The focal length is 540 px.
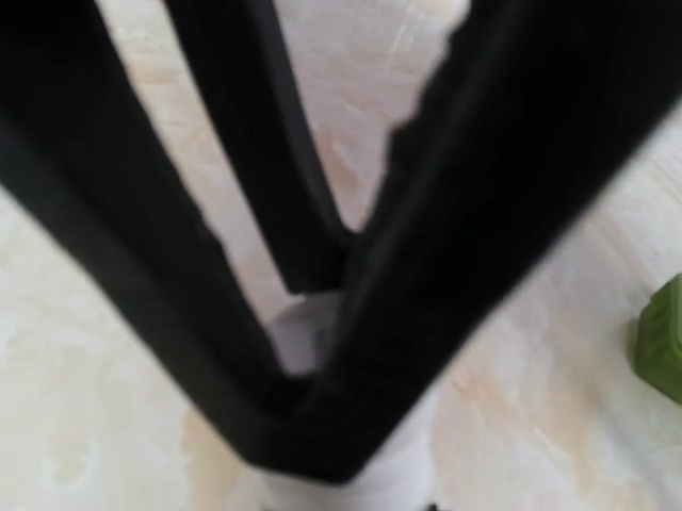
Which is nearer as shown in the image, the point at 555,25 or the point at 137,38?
the point at 555,25

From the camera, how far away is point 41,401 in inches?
4.04

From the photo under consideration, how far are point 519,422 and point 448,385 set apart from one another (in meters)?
0.023

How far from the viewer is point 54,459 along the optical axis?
9.7 centimetres

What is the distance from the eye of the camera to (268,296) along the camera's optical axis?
0.139 m

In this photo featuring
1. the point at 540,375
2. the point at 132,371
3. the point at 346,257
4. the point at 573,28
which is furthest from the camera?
the point at 540,375

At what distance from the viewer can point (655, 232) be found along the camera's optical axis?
23.0 cm

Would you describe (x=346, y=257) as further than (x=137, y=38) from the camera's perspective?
No

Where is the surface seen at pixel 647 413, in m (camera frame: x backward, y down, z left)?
(-0.156, 0.050, -0.100)

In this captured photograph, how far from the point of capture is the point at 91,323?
0.118 meters

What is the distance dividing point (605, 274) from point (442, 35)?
16.3cm

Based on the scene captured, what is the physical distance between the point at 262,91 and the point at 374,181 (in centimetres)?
11.3

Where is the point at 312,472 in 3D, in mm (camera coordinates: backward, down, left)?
(-62, 26, 3)

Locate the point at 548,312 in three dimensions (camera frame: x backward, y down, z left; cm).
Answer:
(-17.0, 1.8, -6.9)

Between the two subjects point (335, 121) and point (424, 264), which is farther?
point (335, 121)

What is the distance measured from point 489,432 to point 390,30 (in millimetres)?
211

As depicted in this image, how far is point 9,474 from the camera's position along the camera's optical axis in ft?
0.300

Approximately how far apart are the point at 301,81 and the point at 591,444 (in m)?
0.164

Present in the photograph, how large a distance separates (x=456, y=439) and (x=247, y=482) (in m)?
0.053

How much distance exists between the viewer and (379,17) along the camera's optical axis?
10.79 inches

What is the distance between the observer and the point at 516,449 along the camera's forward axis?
0.133 meters

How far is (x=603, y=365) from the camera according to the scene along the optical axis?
0.163 metres

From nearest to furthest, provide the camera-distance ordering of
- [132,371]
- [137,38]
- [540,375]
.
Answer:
[132,371], [540,375], [137,38]
